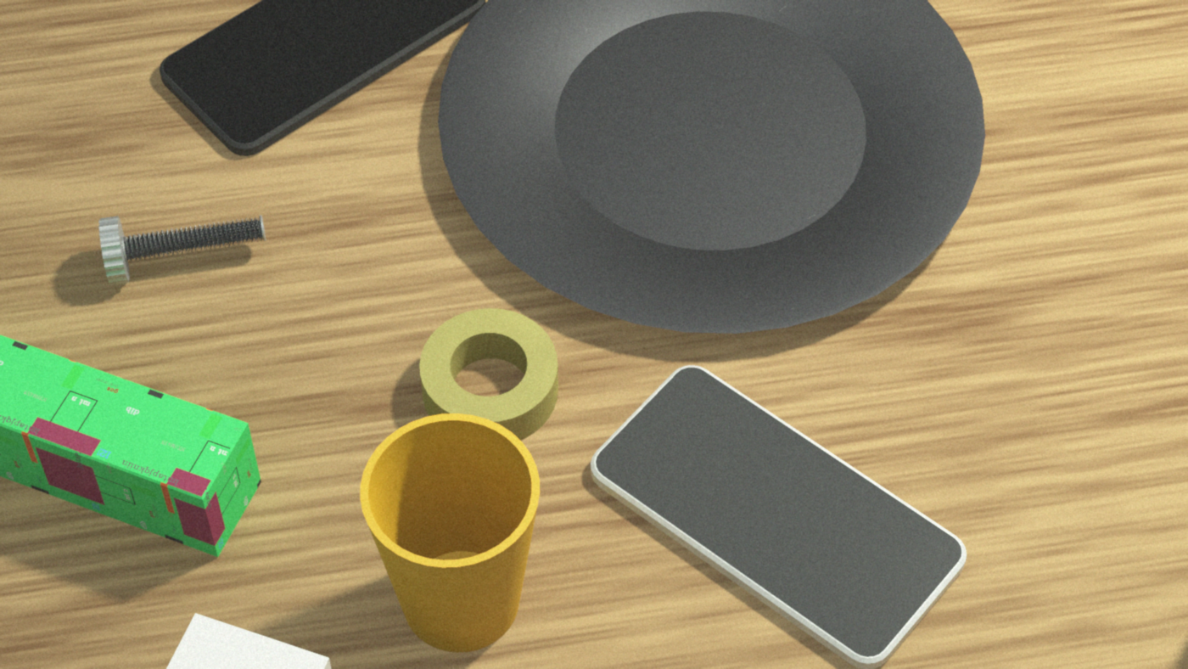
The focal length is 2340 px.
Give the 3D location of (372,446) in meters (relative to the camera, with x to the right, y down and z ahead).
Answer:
(-0.092, 0.046, 0.966)

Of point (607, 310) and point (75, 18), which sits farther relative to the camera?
point (75, 18)

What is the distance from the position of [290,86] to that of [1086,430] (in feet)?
1.27

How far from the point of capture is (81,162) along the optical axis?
3.454 feet

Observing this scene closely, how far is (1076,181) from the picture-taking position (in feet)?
3.43

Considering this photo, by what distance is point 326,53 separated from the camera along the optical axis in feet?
3.54

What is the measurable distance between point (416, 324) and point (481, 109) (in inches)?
4.48

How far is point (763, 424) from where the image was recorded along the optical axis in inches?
37.87

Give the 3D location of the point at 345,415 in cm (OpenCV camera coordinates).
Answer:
(-10.3, 3.4, 97.4)

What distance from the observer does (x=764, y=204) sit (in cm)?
103.3

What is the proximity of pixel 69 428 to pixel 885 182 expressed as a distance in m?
0.37

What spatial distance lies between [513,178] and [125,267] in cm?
17.3

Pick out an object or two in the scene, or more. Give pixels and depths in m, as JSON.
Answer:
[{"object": "bolt", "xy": [167, 243], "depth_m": 1.006}]

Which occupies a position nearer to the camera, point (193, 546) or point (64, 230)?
point (193, 546)

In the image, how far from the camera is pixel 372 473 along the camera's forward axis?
860 millimetres

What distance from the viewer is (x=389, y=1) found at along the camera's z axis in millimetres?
1098

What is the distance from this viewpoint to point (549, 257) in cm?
100.5

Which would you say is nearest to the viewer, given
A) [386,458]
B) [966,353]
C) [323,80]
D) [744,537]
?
[386,458]
